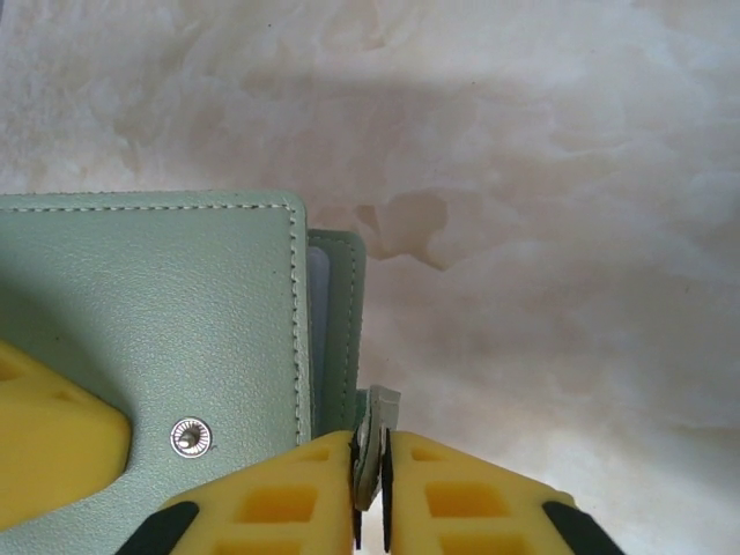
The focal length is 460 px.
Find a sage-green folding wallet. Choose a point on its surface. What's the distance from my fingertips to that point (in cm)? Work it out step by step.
Where the fingertips would meet: at (373, 454), depth ≈ 9.3 cm
Sage-green folding wallet: at (163, 300), depth ≈ 9.4 cm
Ahead = object depth - fingertip depth = 9.4 - 9.3 = 0.1 cm
Right of the fingertips ≈ -4.3 cm
Down from the fingertips ≈ -3.2 cm
Distance = √(ahead² + right² + down²) = √(0.1² + (-4.3)² + (-3.2)²) = 5.4 cm
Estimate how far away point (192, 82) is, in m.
0.25
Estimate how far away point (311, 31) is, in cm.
20.4
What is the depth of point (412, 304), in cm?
16.5
